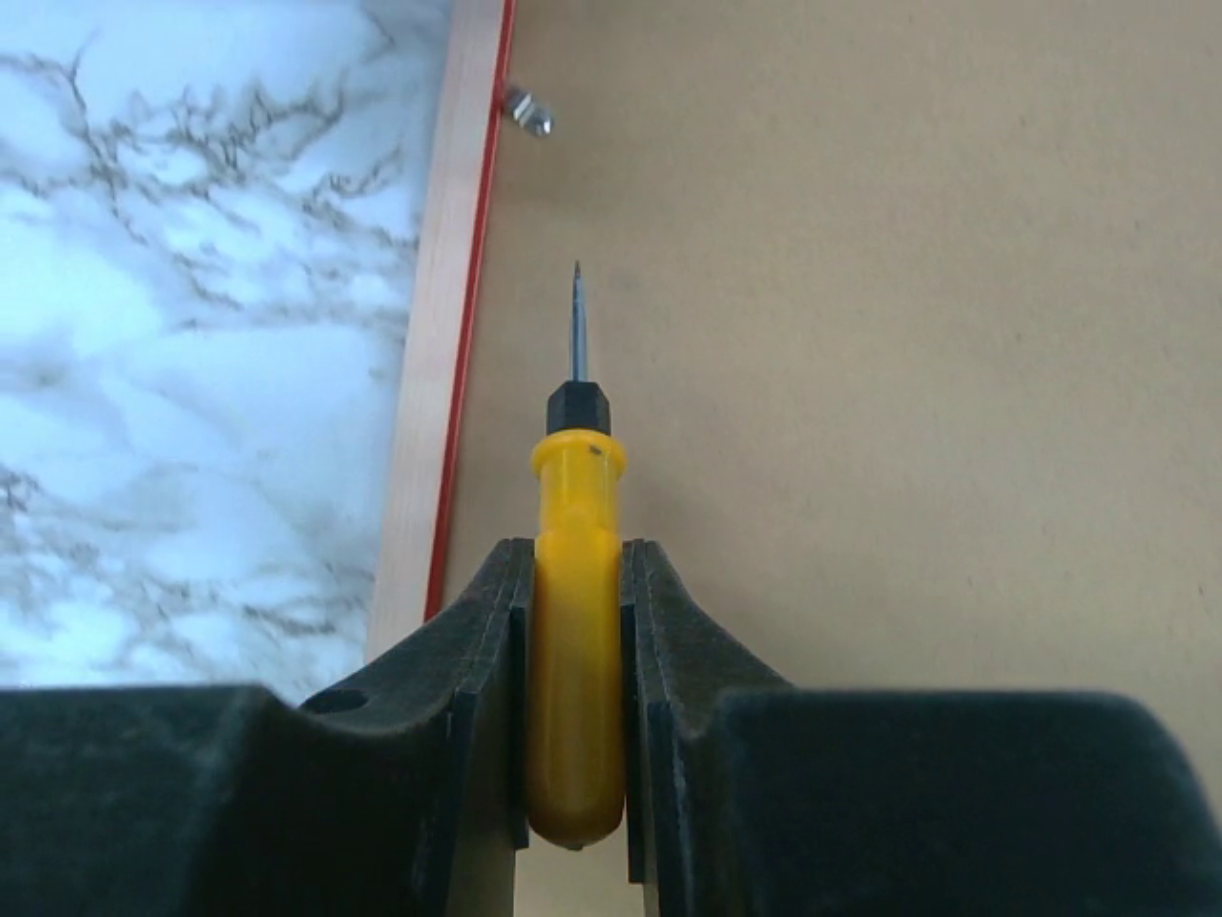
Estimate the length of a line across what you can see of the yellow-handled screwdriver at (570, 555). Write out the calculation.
Actual span ≈ 1.5 cm
Edges: (534, 555), (618, 556)
Span in the image = √((618 - 534)² + (556 - 555)²) = 84 px
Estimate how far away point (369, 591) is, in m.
0.228
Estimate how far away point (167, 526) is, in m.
0.236
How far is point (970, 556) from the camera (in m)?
0.202
